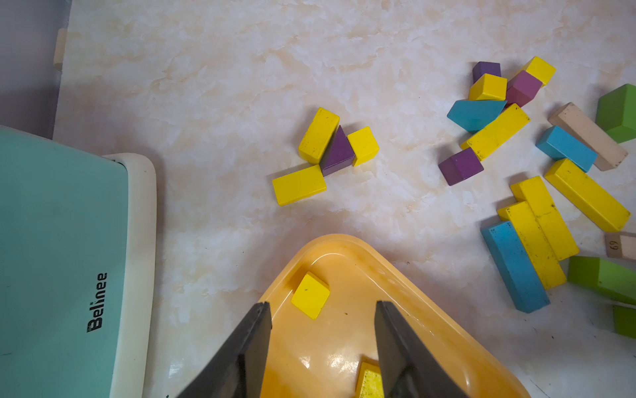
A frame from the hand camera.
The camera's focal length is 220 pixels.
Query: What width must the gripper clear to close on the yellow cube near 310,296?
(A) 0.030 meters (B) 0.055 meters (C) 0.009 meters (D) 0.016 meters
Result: A
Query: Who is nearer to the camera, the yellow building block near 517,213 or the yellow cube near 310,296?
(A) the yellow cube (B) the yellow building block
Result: A
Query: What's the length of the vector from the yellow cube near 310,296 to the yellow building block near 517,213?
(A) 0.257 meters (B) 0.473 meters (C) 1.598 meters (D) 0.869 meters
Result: A
